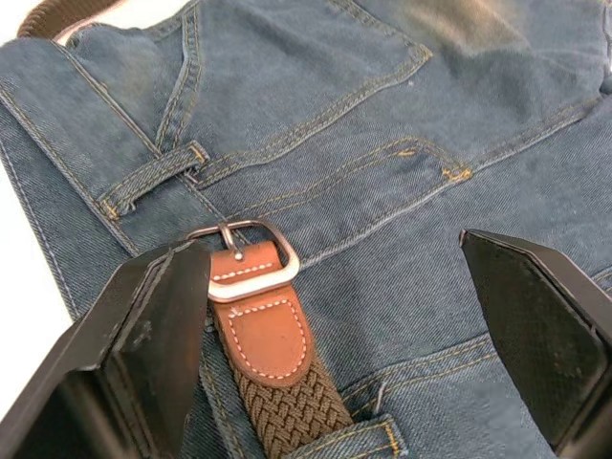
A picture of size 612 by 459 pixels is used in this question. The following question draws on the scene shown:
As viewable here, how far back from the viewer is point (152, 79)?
0.720ft

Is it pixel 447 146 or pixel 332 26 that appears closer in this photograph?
pixel 447 146

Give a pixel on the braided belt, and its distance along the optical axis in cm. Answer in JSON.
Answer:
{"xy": [286, 401], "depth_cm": 12.2}

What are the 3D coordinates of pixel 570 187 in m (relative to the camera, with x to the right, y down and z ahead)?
(0.145, -0.018, 0.200)

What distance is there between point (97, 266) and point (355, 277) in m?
0.109

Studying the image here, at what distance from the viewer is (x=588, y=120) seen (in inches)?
9.00

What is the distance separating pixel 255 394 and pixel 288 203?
9.2 cm

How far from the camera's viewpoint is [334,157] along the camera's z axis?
207mm

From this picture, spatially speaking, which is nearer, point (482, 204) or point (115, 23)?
point (482, 204)

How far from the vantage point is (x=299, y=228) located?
17.6 cm

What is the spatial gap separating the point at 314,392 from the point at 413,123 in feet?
0.547

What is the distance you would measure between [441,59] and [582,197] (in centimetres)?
13.3

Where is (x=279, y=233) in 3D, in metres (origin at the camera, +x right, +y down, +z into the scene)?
(-0.010, 0.005, 0.160)

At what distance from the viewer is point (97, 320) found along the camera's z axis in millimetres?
61

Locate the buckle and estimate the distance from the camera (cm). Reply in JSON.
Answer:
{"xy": [243, 260], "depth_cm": 15.0}

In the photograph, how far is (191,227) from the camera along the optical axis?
16.6 centimetres

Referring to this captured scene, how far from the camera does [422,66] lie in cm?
25.8

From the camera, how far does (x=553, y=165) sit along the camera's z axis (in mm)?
208
